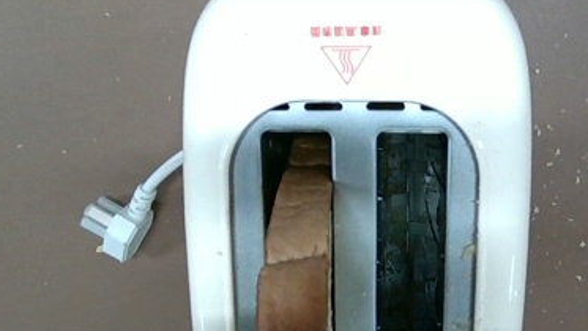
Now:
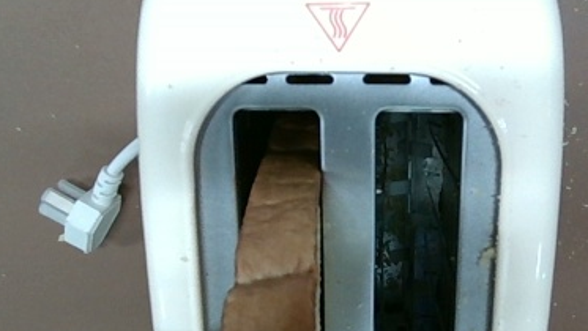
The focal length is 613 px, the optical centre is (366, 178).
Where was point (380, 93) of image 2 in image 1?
[380, 117]
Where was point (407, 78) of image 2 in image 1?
[402, 105]
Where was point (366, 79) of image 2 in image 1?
[369, 106]
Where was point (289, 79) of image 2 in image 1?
[306, 106]
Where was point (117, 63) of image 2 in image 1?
[152, 94]
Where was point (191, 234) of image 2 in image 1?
[226, 232]
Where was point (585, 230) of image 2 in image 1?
[570, 242]
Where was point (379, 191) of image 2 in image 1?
[380, 199]
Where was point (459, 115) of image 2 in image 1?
[445, 135]
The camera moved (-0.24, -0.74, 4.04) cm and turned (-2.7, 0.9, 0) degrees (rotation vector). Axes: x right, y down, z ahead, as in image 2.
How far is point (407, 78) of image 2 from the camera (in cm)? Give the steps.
Match in image 1: (402, 105)
Lens distortion: small
Corrected for the turn = (402, 105) rotated by (2.7, -0.9, 0) degrees = (393, 76)
Parallax in x = 393 - 407 = -14 px
Pixels from centre = 393 - 366 = 27 px
Depth = (focal length · move right - pixels from centre · move ahead) / parallax = (613 · (-0.24) - 27 · 4.04) / (-14) = (-147.12 - 109.08) / (-14) = -256.2 / (-14) = 18.3 cm
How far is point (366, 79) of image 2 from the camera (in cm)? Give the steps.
Match in image 1: (369, 106)
Lens distortion: small
Corrected for the turn = (369, 106) rotated by (2.7, -0.9, 0) degrees = (359, 77)
Parallax in x = 359 - 366 = -7 px, too small to triangulate
Estimated depth ≈ 17.5 cm
